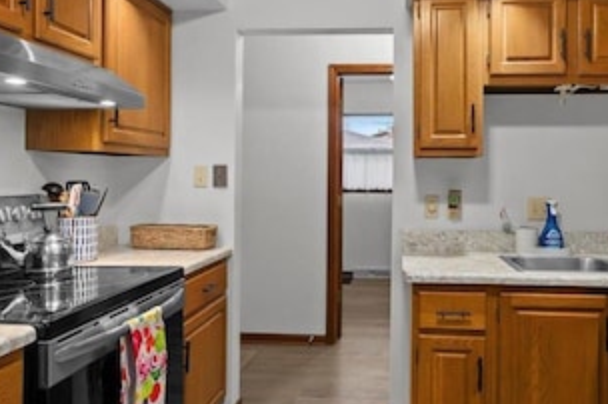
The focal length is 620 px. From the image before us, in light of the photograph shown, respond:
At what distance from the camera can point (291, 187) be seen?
15.2 ft

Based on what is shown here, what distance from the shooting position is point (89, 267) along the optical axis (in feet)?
8.33

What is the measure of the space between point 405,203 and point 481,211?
38 cm

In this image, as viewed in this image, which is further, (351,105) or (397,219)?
(351,105)

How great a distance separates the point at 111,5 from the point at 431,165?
1610mm

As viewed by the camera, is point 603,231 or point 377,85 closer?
point 603,231

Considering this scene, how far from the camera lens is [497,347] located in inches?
91.2

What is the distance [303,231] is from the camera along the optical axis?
15.2 feet

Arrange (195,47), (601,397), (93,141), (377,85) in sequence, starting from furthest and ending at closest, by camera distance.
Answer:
(377,85) → (195,47) → (93,141) → (601,397)

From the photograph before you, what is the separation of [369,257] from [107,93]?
5622 mm

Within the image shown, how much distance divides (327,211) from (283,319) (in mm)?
867

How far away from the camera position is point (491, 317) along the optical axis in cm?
232

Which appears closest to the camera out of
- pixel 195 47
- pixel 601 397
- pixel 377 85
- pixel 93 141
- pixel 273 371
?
pixel 601 397

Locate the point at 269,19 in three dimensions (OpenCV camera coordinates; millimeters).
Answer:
(-168, -947, 3202)

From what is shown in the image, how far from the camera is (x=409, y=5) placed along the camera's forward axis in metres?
3.00

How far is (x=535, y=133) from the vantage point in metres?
2.94

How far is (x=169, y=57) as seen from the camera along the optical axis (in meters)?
3.29

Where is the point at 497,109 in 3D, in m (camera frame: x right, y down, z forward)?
(0.97, -0.46, 2.97)

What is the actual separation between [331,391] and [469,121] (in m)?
1.82

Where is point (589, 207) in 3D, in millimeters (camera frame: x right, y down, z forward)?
(1401, 25, 2897)

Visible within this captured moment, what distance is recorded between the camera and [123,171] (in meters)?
3.34

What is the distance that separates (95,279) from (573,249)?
6.85 ft
